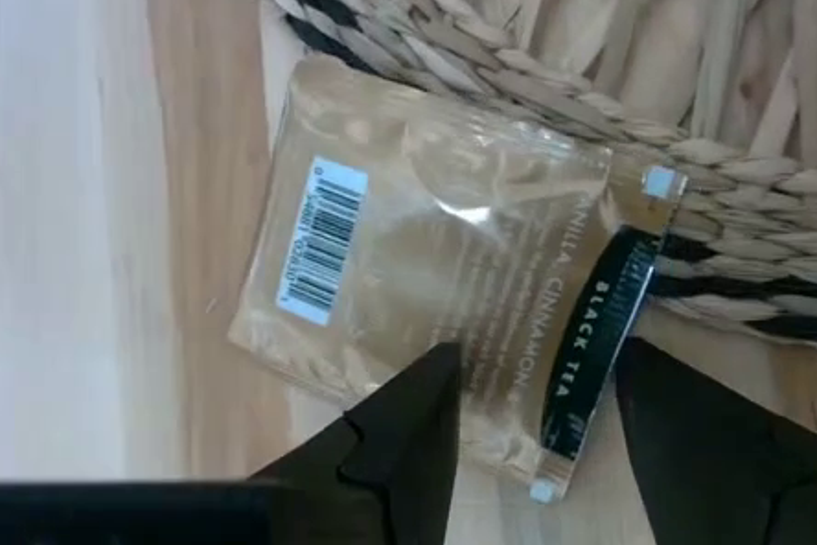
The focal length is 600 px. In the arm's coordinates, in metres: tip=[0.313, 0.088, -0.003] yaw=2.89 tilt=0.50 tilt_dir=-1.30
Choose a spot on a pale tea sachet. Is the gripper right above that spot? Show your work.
Pale tea sachet: pixel (448, 280)
Spot straight below the gripper: (544, 370)
Error right in the image ≈ -0.016 m
Error up in the image ≈ 0.017 m
Image right, in the arm's axes = (cos(yaw), sin(yaw)) = (cos(2.89), sin(2.89)) = (-0.969, 0.249)
Image up, in the arm's axes = (-sin(yaw), cos(yaw)) = (-0.249, -0.969)
Move = error right * image right + error up * image up = -0.016 * (-0.969, 0.249) + 0.017 * (-0.249, -0.969) = (0.011, -0.020) m
Goal = tip + move = (0.313, 0.088) + (0.011, -0.020) = (0.324, 0.068) m
Length of the move = sqrt(0.011^2 + (-0.020)^2) = 0.023 m
Lined up (within 0.02 m)? 0.023 >= 0.02, so no
